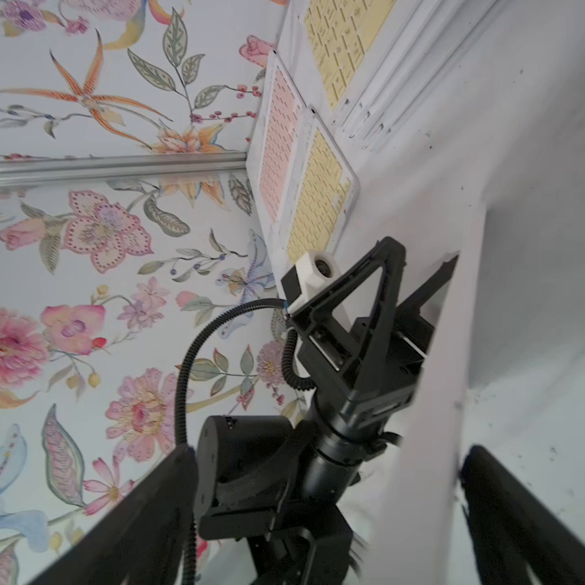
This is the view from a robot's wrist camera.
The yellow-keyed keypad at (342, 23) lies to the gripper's right.
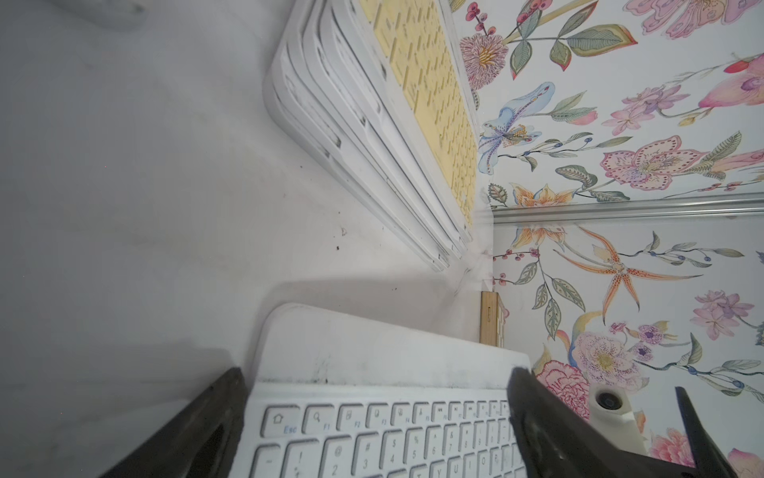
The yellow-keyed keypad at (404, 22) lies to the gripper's right.
